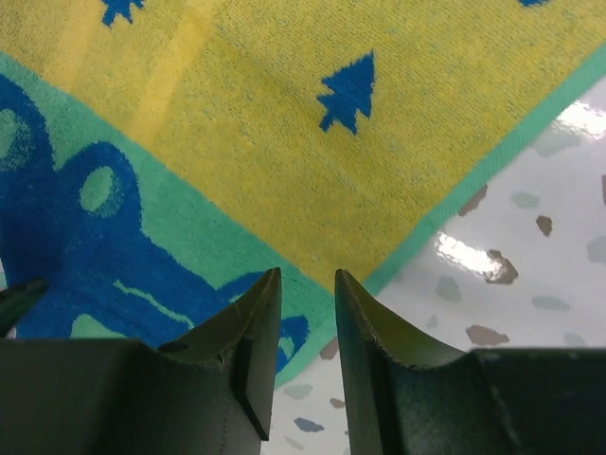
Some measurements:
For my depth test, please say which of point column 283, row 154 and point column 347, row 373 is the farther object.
point column 283, row 154
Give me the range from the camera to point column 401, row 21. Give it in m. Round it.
0.15 metres
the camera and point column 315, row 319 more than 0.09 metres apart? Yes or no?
yes
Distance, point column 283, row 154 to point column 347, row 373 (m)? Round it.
0.11 metres
